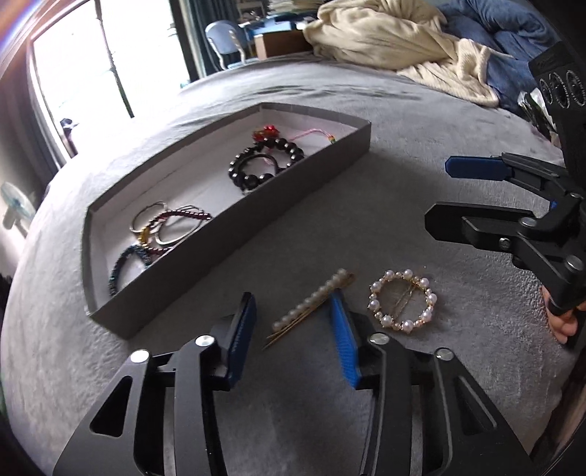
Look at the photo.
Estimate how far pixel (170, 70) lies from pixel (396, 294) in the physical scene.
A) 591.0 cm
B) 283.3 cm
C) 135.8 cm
B
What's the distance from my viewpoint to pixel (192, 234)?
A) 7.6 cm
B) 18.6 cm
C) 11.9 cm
C
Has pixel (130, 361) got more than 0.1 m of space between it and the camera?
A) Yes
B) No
B
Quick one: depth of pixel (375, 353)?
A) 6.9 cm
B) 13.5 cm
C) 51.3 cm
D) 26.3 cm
A
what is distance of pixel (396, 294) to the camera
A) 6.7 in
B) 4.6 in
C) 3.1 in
B
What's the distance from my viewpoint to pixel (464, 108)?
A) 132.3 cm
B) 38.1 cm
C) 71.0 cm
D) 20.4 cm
B
